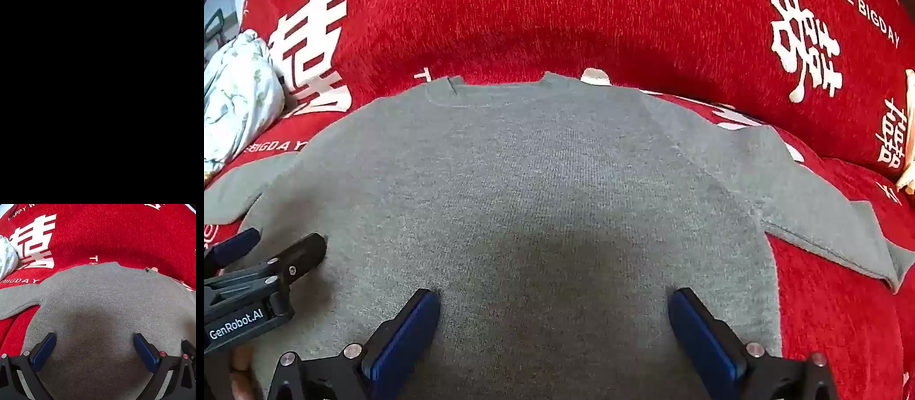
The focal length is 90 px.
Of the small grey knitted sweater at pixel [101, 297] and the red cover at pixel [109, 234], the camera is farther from the red cover.
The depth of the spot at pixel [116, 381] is 7.0 cm.
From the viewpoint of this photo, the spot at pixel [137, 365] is 8.1 cm away.
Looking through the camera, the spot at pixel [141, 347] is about 8.0 cm away.
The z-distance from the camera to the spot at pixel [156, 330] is 11.3 cm.
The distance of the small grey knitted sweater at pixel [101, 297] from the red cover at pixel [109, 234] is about 24.1 cm.
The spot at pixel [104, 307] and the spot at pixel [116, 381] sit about 10.4 cm from each other.
